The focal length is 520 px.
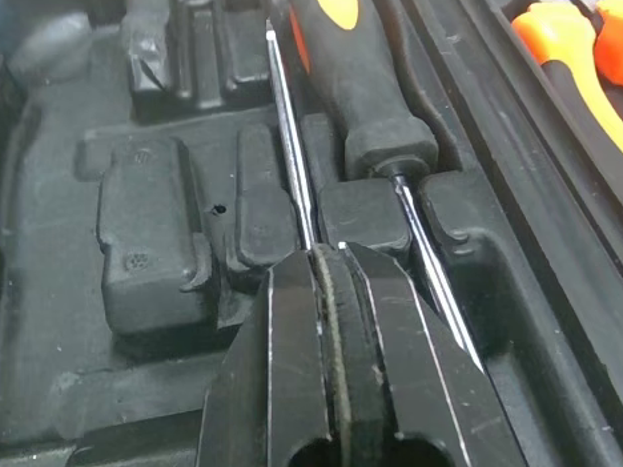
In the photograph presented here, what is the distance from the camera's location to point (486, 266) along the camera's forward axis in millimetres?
111

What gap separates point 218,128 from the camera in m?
0.15

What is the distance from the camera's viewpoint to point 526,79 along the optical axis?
12.8 cm

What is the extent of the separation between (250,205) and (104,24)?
0.373 ft

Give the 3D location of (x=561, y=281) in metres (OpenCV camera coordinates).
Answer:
(0.047, 0.009, 0.100)

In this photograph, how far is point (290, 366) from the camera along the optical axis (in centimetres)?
6.4

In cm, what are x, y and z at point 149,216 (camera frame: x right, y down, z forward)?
(-3.8, -0.4, 12.0)

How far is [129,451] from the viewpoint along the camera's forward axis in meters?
0.09

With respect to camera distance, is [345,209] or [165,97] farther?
[165,97]

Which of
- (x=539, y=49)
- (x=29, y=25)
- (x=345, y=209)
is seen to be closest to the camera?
(x=345, y=209)

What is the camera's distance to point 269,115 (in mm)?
156

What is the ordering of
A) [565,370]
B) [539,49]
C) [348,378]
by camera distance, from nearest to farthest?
[348,378] → [565,370] → [539,49]

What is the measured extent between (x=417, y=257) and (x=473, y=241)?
0.040 ft

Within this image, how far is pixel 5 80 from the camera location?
0.16m

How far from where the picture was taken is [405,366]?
2.51 inches

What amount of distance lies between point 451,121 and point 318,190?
37 millimetres

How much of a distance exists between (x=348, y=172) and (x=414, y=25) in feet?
0.17

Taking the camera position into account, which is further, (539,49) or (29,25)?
(29,25)

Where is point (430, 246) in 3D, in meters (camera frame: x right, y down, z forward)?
(0.025, 0.003, 0.113)

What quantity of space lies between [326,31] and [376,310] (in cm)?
10.0

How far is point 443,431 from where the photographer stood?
2.26 inches

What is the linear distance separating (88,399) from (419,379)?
8.1 cm

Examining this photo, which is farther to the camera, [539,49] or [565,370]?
[539,49]
